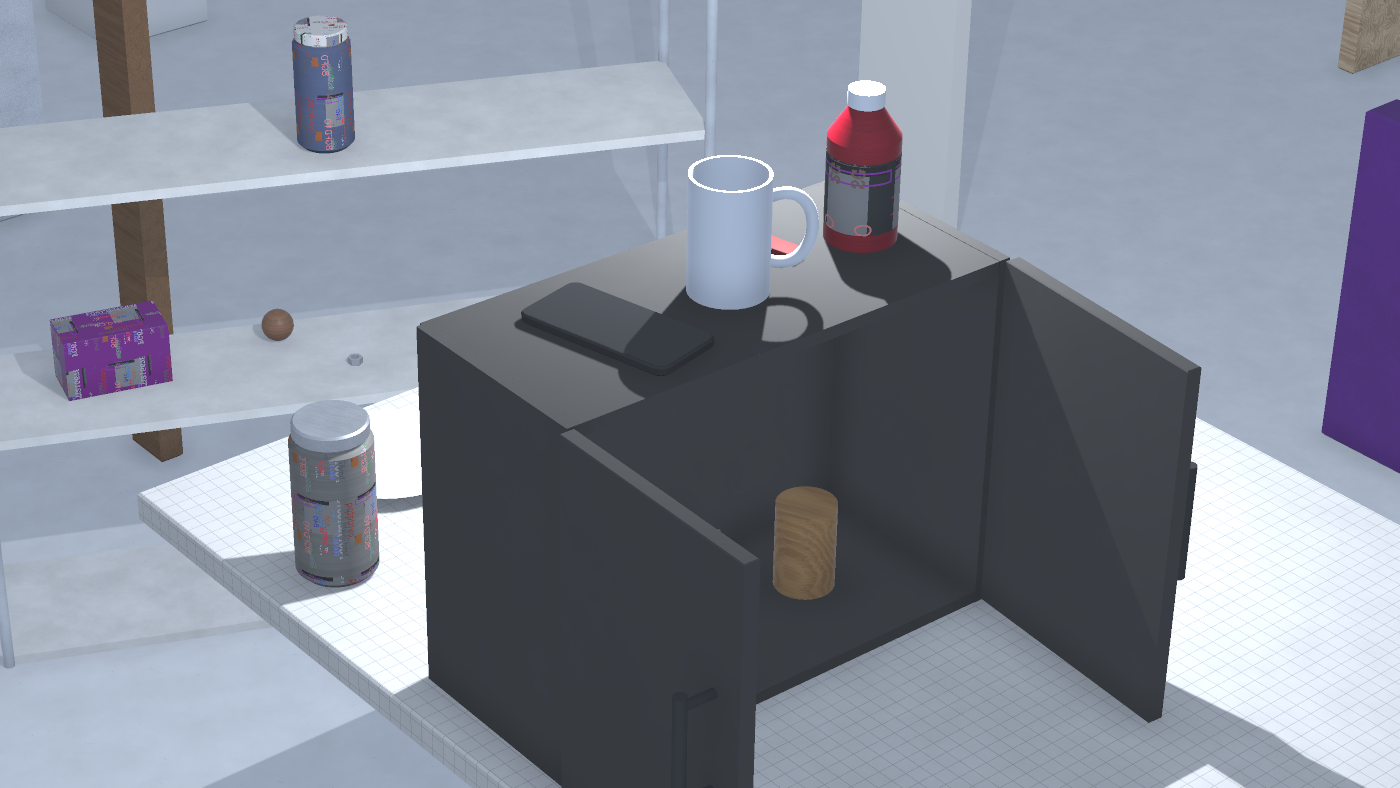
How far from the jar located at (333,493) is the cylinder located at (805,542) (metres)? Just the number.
0.40
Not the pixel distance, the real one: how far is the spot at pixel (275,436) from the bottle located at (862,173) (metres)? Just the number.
1.94
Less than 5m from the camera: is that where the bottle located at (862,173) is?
Yes.
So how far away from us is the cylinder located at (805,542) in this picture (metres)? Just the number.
2.52
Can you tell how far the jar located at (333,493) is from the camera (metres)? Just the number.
2.52
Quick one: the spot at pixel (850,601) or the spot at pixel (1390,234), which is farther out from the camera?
spot at pixel (1390,234)
